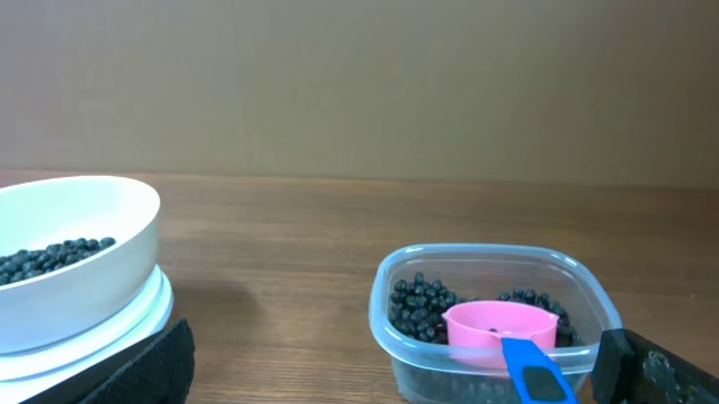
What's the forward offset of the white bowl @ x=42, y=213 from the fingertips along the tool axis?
24.5 centimetres

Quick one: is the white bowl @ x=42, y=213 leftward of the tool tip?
yep

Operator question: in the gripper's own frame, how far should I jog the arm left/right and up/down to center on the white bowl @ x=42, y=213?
30.7 centimetres to the left, 9.4 centimetres down

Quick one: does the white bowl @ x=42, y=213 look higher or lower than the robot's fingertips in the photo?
higher

